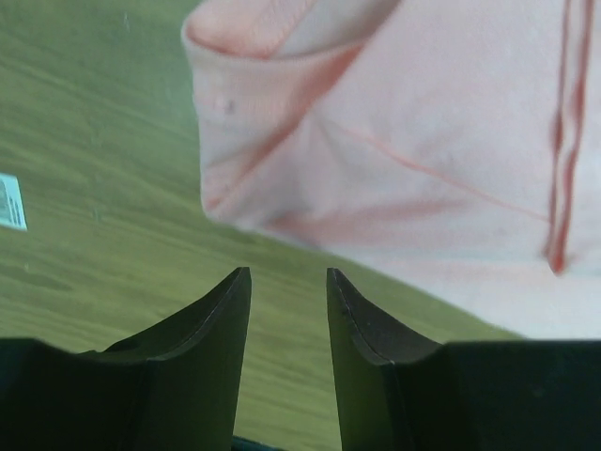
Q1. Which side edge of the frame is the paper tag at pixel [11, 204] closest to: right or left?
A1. Left

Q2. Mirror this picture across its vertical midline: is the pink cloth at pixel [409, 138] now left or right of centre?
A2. Left

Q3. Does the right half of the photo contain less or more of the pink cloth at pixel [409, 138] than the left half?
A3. More

